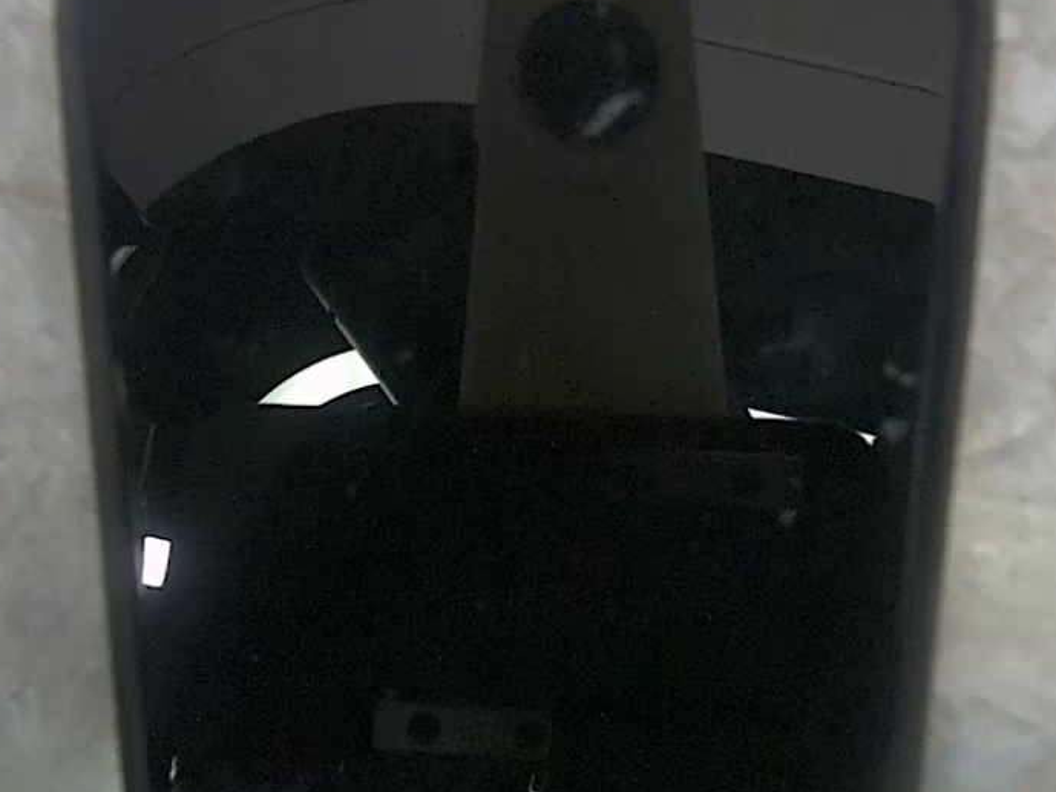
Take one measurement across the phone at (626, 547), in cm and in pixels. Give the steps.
Actual size ≈ 8.1 cm
Endpoints: (106, 547), (941, 547)
Size in the image = 941 − 106 = 835 px
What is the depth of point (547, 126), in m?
0.091
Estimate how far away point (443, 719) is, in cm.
10.2
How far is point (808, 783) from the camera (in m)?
0.103
